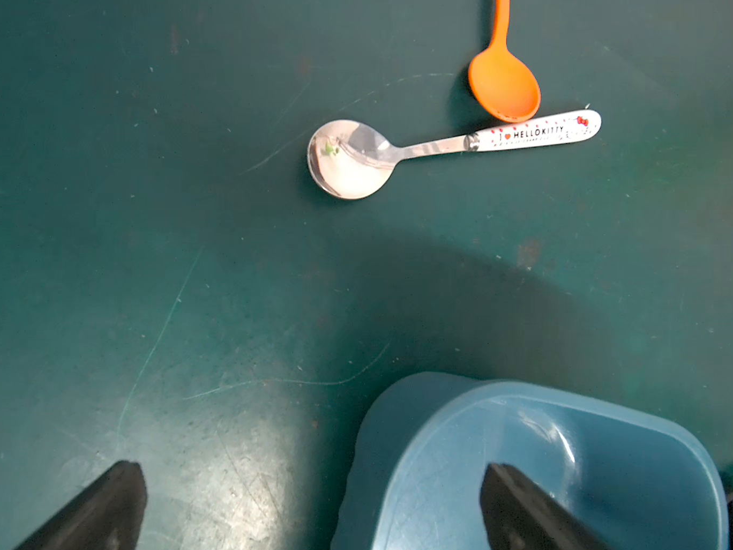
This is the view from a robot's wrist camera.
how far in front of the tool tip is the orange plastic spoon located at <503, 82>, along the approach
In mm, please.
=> 157 millimetres forward.
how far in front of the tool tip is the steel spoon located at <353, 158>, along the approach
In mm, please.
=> 114 millimetres forward.
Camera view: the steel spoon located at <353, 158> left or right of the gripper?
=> Right, judging by the image.
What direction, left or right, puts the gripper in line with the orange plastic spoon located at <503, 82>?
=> Should be right.
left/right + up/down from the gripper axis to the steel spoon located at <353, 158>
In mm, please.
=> Go 18 millimetres right and 60 millimetres up.
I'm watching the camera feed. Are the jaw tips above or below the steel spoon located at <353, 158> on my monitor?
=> The jaw tips appear below the steel spoon located at <353, 158> in the picture.
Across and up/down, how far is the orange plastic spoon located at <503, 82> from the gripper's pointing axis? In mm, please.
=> You'd move 102 millimetres right and 90 millimetres up.
